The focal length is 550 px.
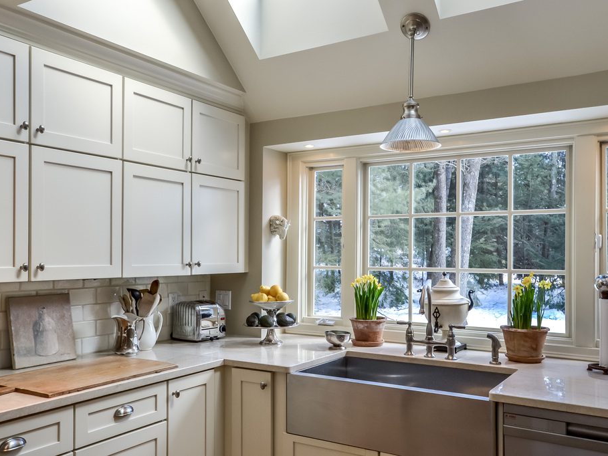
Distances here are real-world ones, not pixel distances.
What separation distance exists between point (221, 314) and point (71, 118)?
147 cm

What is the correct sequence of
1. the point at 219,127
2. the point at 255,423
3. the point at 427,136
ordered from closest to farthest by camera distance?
the point at 427,136
the point at 255,423
the point at 219,127

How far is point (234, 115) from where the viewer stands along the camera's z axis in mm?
3324

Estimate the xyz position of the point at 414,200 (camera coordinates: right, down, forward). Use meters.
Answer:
(0.66, -0.16, 3.29)

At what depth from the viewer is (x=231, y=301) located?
3.51 metres

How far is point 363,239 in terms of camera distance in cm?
345

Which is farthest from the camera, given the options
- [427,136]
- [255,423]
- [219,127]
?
[219,127]

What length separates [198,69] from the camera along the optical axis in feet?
9.61

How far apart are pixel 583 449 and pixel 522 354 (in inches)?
28.9

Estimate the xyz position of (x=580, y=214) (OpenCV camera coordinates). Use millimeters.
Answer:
(1383, -65, 2755)

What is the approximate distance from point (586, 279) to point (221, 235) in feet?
6.43

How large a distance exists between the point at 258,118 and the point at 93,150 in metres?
1.23

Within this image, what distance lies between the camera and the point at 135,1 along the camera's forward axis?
2.60 m

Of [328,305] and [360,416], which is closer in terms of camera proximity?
[360,416]

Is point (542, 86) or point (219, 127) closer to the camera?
point (542, 86)

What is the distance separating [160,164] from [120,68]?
50 centimetres

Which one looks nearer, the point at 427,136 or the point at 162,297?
the point at 427,136

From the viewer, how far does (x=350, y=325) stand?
3392mm

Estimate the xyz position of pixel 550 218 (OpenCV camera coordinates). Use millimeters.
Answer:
(1300, -51, 2904)

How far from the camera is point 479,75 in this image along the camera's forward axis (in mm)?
2703

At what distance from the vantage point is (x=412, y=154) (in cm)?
329

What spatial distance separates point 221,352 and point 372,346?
33.0 inches

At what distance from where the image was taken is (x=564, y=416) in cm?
193
